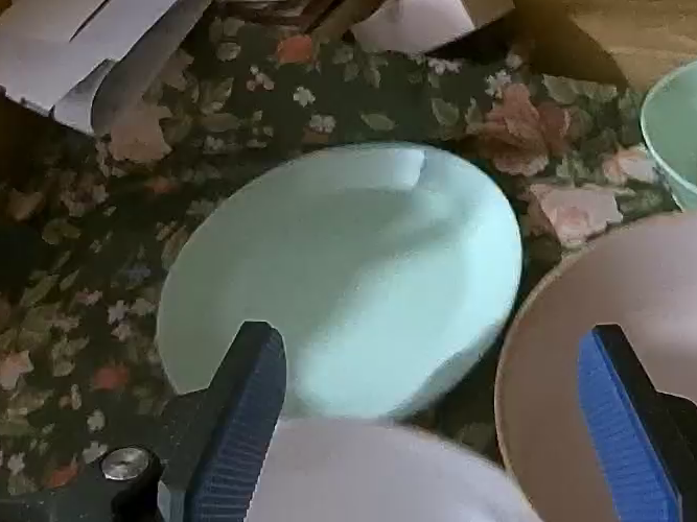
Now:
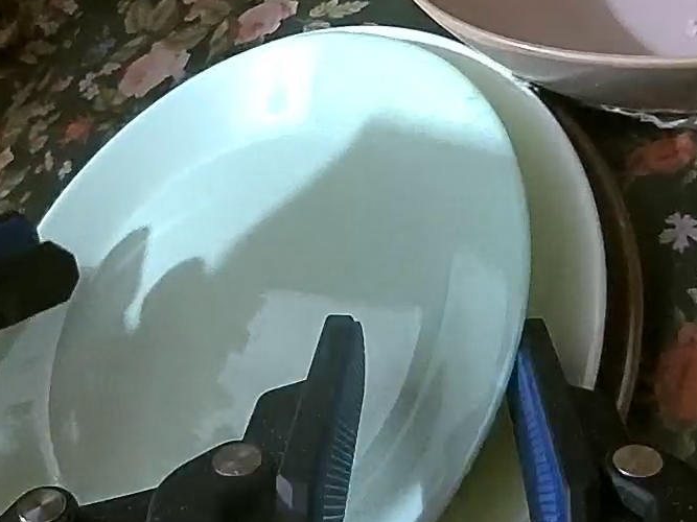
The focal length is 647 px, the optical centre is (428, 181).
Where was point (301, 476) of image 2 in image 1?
on the gripper
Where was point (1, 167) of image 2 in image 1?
[18, 373]
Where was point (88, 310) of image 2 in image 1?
out of view
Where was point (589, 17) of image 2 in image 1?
hidden
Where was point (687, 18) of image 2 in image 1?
out of view
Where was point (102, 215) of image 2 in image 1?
out of view
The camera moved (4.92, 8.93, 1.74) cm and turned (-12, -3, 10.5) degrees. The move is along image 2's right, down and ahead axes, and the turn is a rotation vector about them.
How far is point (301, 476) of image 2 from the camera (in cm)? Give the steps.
In image 1: it moves with the camera, so can't triangulate
Depth ≈ 7.7 cm
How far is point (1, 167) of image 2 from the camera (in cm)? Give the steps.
In image 1: (18, 373)
Lens distortion: too large to triangulate
Depth ≈ 31.8 cm
